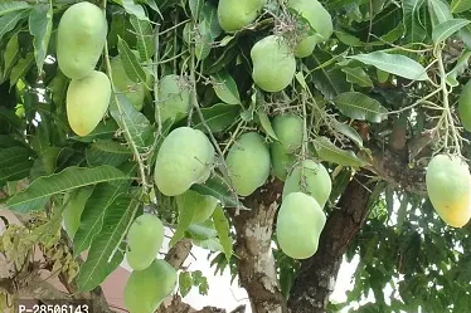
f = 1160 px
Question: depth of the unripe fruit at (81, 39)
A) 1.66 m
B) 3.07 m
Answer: A)

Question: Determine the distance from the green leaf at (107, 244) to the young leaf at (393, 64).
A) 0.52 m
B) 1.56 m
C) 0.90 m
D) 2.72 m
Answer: A)

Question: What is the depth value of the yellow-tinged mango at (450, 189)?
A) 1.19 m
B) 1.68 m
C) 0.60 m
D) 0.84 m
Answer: B)

